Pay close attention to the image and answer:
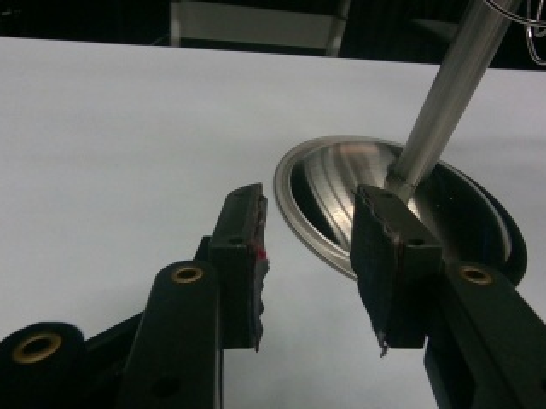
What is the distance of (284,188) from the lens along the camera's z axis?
0.21 meters

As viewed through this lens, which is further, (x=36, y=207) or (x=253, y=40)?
(x=253, y=40)

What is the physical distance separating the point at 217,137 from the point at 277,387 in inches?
6.59

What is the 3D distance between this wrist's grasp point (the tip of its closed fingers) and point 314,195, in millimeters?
99

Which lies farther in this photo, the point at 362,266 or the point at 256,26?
the point at 256,26

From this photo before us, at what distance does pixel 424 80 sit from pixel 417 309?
0.41m

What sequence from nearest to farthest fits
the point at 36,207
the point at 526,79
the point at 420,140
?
the point at 36,207
the point at 420,140
the point at 526,79

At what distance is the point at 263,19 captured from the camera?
1.59 metres

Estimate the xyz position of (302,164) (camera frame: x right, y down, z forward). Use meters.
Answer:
(0.019, -0.025, 0.233)

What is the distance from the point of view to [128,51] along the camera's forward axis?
337mm

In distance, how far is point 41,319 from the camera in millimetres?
131

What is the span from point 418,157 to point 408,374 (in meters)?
0.11

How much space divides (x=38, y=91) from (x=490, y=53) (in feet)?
0.90

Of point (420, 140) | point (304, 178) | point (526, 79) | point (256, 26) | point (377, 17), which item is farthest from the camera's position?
point (377, 17)

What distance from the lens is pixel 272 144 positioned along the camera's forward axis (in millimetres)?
254

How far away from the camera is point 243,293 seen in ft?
0.25

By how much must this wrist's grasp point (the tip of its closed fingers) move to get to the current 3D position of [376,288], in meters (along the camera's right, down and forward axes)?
(0.013, 0.017, -0.027)

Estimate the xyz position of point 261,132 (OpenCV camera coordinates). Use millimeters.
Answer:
(-8, -51, 264)

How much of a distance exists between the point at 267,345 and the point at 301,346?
1.3 cm

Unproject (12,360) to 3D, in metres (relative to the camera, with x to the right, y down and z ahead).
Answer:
(-0.038, 0.023, 0.053)

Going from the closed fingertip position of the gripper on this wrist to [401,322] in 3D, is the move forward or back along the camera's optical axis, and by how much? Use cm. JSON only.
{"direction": "back", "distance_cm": 3.4}

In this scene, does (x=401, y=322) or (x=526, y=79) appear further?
(x=526, y=79)

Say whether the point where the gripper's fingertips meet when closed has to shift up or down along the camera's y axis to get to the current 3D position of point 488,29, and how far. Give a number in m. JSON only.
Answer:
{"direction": "up", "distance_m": 0.077}

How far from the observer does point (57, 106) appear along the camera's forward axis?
244 millimetres

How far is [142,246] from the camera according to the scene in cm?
16.5

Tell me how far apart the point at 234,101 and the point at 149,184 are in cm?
12.6

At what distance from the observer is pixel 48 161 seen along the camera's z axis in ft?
0.65
